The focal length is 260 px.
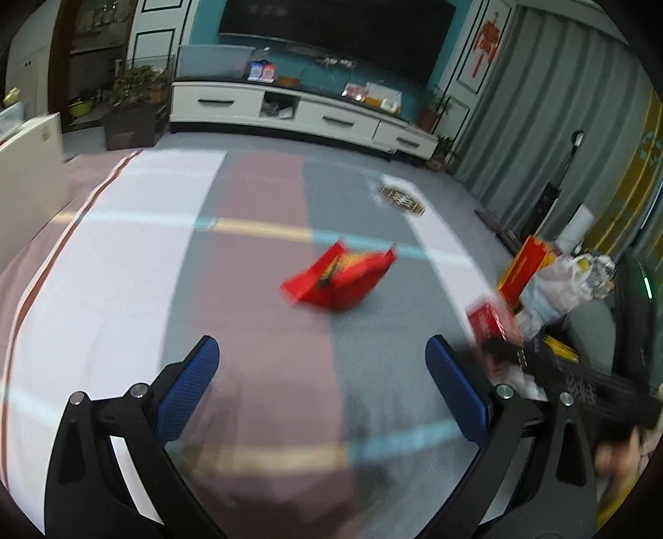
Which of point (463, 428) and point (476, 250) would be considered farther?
point (476, 250)

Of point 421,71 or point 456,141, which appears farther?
point 456,141

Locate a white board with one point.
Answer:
(28,174)

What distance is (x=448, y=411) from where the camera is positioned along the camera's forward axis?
0.546ft

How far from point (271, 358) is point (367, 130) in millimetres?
1882

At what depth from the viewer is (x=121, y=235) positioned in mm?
193

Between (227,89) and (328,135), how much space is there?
2.561 feet

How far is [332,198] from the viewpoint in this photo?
1.106ft

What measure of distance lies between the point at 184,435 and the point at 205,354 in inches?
2.81

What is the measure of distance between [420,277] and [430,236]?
0.10 meters

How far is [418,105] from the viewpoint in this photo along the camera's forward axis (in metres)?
1.82

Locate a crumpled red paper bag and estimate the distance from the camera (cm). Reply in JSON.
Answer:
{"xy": [339, 280], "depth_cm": 17.0}

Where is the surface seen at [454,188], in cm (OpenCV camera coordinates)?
(123.4, -72.0, 206.4)

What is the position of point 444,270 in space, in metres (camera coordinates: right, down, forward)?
(0.157, 0.006, 0.300)

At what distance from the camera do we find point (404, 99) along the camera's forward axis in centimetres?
177.2

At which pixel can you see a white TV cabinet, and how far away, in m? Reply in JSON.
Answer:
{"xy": [298, 112], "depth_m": 1.473}

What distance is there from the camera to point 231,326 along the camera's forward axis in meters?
0.17

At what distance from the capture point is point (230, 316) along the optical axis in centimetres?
17.9

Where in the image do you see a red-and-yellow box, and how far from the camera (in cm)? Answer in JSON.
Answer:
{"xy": [526, 270], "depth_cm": 93.3}

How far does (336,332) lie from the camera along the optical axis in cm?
19.6

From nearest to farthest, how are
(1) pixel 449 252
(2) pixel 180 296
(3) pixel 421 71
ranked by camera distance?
(2) pixel 180 296 < (1) pixel 449 252 < (3) pixel 421 71
